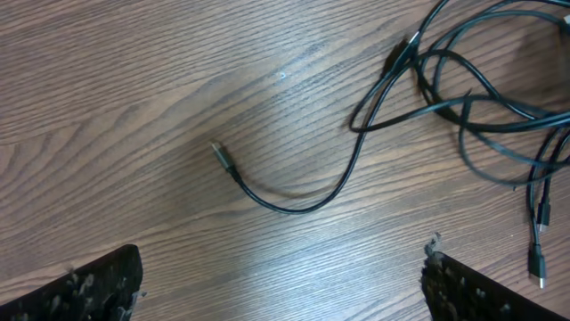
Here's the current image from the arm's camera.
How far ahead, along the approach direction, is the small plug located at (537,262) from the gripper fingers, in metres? 0.173m more.
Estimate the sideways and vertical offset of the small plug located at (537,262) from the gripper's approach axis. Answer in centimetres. You'd move 28.8cm right and 17.6cm down.
